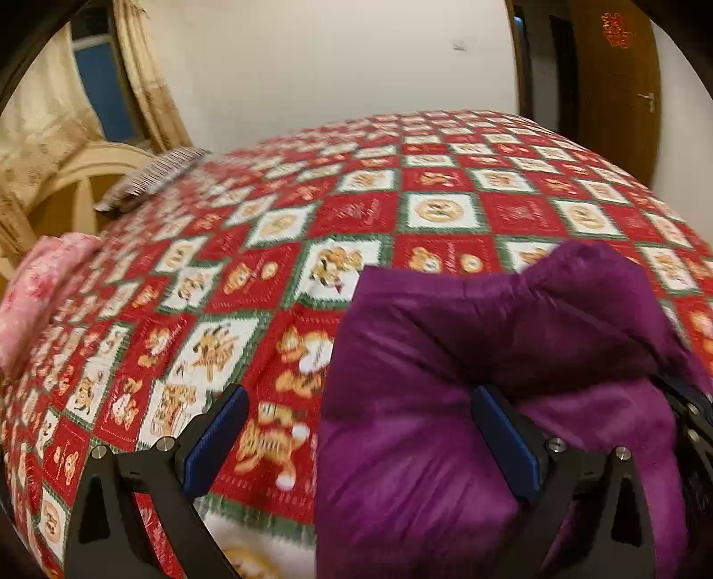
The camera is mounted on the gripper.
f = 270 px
I'd like the distance from the camera to the point at (447, 477).
A. 2.0 cm B. 1.0 cm C. 3.8 cm D. 7.5 cm
D.

Determine whether the point at (477, 351) or the point at (221, 332) is closer to the camera.
A. the point at (221, 332) B. the point at (477, 351)
B.

Hey, which is nearer the camera, the point at (474, 458) or the point at (296, 110)?
A. the point at (474, 458) B. the point at (296, 110)
A.

between the point at (401, 264) and the point at (319, 149) which is further from camera
A. the point at (319, 149) B. the point at (401, 264)
A.

